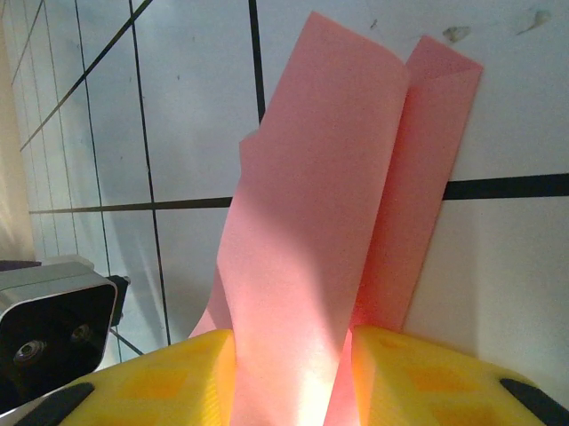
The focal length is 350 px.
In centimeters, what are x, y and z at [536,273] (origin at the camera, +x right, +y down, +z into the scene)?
(4.7, 1.1, 6.5)

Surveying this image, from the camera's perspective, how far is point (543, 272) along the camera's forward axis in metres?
0.064

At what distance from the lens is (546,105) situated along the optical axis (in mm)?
61

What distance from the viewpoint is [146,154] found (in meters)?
0.192

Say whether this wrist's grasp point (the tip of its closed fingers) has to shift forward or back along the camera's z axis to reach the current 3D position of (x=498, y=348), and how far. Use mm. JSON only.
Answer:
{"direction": "back", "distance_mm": 21}

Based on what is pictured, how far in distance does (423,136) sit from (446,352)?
0.047 meters

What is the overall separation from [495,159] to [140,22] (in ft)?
0.598

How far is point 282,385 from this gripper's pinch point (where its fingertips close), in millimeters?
21

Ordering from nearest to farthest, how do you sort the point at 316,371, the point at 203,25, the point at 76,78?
the point at 316,371 → the point at 203,25 → the point at 76,78

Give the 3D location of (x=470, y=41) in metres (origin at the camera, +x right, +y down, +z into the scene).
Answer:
(0.037, -0.035, 0.069)

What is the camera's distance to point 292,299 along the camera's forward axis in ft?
0.326

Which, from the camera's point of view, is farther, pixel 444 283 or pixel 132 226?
pixel 132 226

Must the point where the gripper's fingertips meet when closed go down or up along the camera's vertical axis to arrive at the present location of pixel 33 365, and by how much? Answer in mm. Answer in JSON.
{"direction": "down", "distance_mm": 20}

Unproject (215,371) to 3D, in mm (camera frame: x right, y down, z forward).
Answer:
(-14, 32, 73)

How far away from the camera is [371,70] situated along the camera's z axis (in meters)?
0.079

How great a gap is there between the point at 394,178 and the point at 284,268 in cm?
3.9

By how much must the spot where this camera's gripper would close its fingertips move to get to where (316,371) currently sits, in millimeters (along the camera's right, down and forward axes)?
(7, 9, 5)

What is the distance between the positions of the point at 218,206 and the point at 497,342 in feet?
0.347

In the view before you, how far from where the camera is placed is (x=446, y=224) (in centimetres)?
7.7

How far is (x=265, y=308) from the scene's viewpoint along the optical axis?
10.8 cm

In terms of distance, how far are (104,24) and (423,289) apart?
24.0 cm

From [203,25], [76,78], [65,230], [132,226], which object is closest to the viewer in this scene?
[203,25]

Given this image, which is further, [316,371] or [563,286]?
[316,371]

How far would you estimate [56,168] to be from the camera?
0.370 meters

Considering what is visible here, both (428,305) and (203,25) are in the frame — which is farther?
(203,25)

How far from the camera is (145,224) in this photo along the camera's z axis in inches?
8.04

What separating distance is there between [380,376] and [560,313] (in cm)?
3.4
